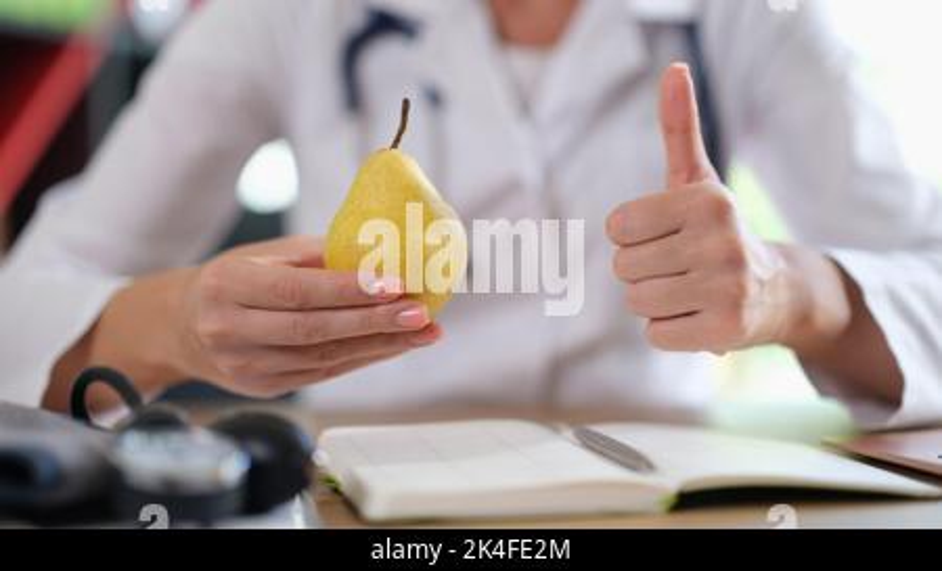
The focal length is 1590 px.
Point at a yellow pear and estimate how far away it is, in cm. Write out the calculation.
Location: (398, 229)
Edges: (367, 160), (440, 308)
Size in the image = √((440 - 367)² + (308 - 160)²) = 165 px
Real size ≈ 8.1 cm
Depth = focal length · real size / size in the image = 1590 · 8.1 / 165 = 78.1 cm
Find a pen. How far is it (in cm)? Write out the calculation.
Location: (614, 450)
Edges: (572, 431), (656, 469)
Size in the image = √((656 - 572)² + (469 - 431)²) = 92 px
Real size ≈ 4.3 cm
Depth = focal length · real size / size in the image = 1590 · 4.3 / 92 = 74.3 cm
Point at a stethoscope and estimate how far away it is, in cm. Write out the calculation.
Location: (434, 93)
Edges: (342, 63), (714, 105)
Size in the image = √((714 - 342)² + (105 - 63)²) = 374 px
Real size ≈ 24.7 cm
Depth = focal length · real size / size in the image = 1590 · 24.7 / 374 = 105.0 cm
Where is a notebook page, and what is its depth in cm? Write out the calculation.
Location: (463, 459)
Edges: (321, 446), (631, 475)
Size in the image = √((631 - 321)² + (475 - 446)²) = 311 px
Real size ≈ 14.4 cm
Depth = focal length · real size / size in the image = 1590 · 14.4 / 311 = 73.6 cm
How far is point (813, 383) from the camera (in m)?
0.93
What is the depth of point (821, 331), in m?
0.91
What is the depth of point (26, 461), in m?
0.67
